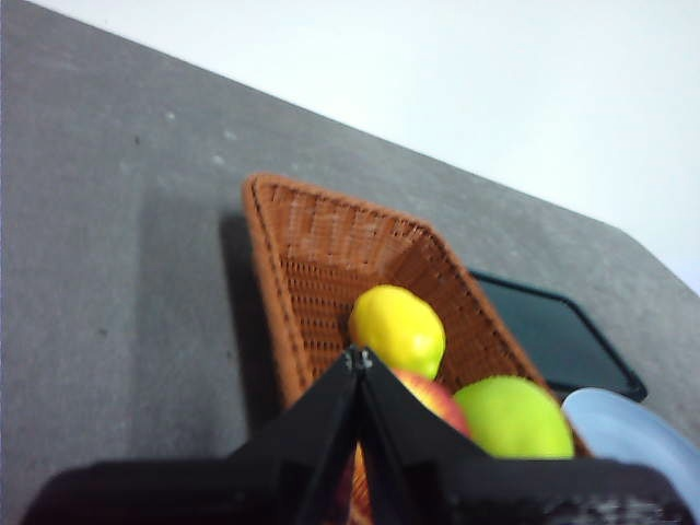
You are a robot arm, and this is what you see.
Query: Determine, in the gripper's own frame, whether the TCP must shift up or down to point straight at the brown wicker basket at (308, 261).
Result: Down
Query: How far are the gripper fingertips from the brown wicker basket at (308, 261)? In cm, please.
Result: About 29.8 cm
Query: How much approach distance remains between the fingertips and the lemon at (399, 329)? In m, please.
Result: About 0.169 m
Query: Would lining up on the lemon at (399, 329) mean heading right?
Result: Yes
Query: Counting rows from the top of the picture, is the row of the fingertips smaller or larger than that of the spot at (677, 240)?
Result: Larger
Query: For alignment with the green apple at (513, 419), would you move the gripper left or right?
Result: Right
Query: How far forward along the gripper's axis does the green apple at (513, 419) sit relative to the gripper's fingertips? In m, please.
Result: About 0.107 m
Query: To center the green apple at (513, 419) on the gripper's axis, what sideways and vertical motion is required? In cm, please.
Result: 8.4 cm to the right, 10.1 cm down
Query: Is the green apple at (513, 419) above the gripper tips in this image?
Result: No
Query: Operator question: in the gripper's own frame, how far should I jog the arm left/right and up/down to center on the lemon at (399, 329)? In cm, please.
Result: 2.7 cm to the right, 8.0 cm down
